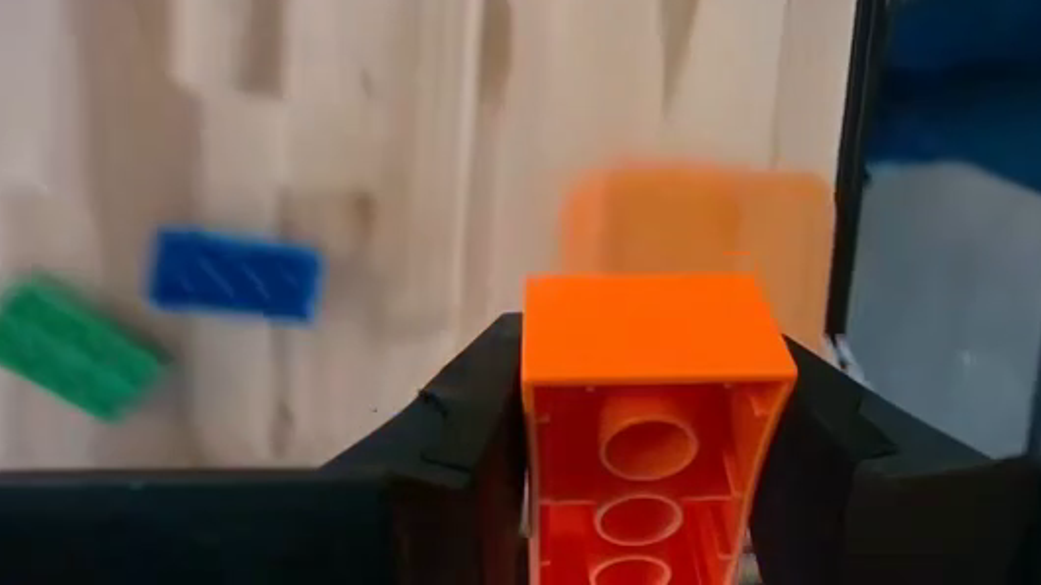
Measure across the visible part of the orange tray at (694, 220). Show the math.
True span ≈ 13.8 cm
Opposite edges: (560, 228), (829, 262)
Apparent span = √((829 − 560)² + (262 − 228)²) = 271 px
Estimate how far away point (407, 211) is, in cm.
30.9
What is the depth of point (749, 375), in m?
0.074
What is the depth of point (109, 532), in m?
0.035
